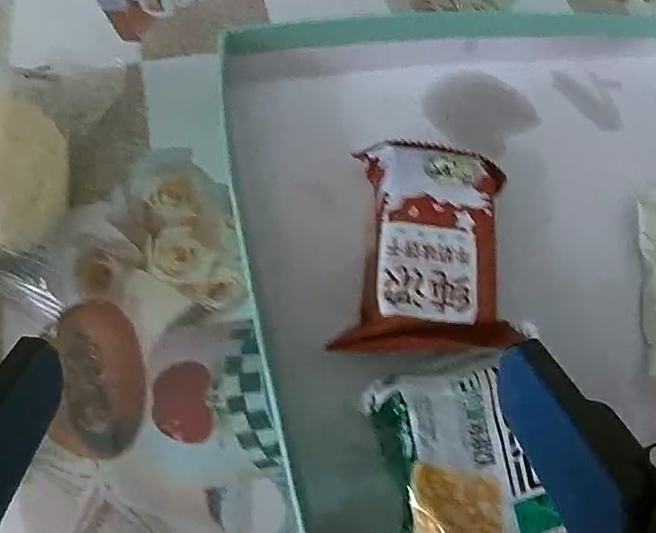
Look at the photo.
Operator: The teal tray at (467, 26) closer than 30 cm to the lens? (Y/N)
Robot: Y
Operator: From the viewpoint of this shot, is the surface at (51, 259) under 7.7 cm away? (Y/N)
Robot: N
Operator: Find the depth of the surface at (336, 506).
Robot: 16.2 cm
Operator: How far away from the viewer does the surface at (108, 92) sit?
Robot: 20.6 cm
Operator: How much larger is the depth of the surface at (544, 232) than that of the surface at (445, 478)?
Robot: 6.7 cm
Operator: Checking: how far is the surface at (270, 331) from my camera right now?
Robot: 17.9 cm
